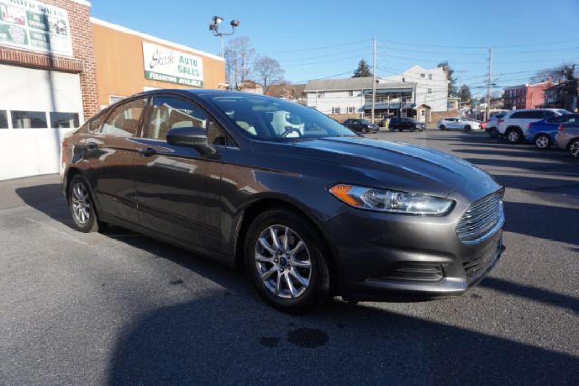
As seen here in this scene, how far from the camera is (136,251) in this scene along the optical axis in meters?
4.33

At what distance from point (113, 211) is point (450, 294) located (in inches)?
136

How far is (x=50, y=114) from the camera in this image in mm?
11227

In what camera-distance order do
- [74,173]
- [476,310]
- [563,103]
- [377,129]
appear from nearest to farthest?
[476,310] → [74,173] → [377,129] → [563,103]

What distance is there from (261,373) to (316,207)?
102 cm

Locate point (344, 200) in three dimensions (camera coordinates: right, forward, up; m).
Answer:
(0.34, 2.52, -0.05)

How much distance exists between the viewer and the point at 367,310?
9.71 feet

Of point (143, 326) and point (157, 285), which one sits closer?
point (143, 326)

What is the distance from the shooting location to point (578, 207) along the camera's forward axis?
6230 mm

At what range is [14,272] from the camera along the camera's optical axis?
3822 millimetres

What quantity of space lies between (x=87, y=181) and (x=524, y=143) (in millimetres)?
22111

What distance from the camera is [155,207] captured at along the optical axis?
3.73 meters

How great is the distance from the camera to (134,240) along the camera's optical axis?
4.75 m

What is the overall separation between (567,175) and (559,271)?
7.58 m

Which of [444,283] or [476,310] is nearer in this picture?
[444,283]

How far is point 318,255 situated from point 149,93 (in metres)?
2.57

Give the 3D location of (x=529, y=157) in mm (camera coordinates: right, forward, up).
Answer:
(8511, 14305, 1273)

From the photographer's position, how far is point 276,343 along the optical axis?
254 cm

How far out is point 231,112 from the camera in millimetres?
3410

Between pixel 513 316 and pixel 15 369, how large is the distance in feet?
10.4

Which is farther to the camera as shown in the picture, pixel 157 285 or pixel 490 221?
pixel 157 285

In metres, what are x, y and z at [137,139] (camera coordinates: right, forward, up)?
(-1.49, 3.96, 0.53)

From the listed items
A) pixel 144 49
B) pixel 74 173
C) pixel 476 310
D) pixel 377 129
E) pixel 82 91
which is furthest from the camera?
pixel 377 129
